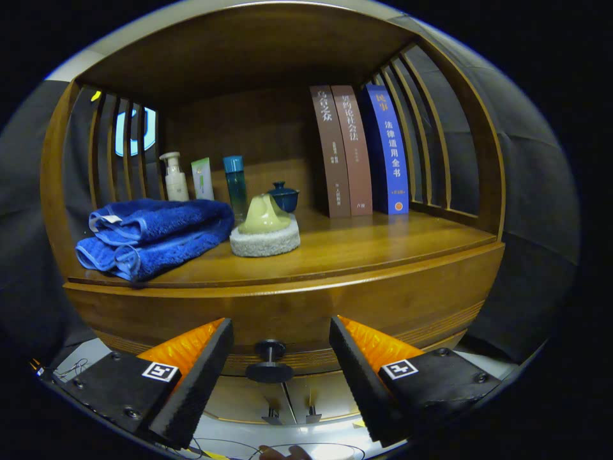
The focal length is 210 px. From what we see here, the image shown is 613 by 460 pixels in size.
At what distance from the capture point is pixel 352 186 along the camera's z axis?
0.330 metres

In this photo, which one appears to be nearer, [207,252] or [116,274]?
[116,274]

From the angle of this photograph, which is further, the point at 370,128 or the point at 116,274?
the point at 370,128

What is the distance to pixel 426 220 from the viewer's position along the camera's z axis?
27.5 centimetres

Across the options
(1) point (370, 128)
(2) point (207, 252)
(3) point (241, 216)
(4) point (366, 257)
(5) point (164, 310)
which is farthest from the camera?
(3) point (241, 216)

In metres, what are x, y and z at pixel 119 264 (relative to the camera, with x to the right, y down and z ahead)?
(-0.161, 0.033, 0.126)

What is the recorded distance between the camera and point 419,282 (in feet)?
0.465

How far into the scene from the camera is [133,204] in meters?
0.244

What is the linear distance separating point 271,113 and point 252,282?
470 mm

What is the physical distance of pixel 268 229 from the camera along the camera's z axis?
0.661 ft

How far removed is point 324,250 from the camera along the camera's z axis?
0.660ft

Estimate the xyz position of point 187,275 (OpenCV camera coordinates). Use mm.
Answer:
(-105, 45, 160)

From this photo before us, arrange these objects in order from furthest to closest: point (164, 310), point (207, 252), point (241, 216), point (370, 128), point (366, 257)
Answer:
point (241, 216)
point (370, 128)
point (207, 252)
point (366, 257)
point (164, 310)

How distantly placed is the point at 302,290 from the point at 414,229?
7.21 inches

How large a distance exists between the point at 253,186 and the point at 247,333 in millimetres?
413

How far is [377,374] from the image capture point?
0.219 ft

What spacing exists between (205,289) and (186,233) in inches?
4.10

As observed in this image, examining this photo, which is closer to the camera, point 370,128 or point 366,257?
point 366,257

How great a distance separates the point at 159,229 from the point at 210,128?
0.399 m

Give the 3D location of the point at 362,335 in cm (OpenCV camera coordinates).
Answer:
(3.5, 7.1, 10.7)

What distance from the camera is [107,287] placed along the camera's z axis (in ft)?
0.428

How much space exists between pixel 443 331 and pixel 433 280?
2.95 inches

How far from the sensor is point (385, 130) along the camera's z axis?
0.285 meters
